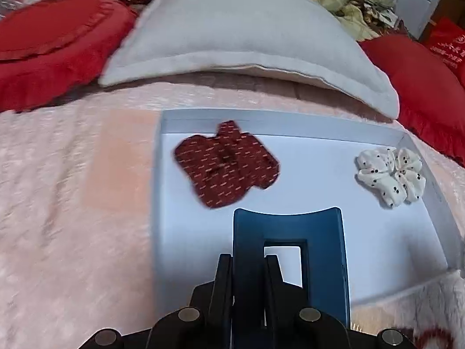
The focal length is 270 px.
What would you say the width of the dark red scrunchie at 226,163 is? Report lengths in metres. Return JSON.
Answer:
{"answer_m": 0.075}
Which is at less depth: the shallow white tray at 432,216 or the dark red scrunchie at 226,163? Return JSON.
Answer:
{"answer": "dark red scrunchie"}
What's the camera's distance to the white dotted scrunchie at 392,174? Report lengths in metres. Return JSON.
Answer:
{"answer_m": 0.282}
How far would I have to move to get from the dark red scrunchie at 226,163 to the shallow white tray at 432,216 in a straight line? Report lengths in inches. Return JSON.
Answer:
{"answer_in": 10.8}
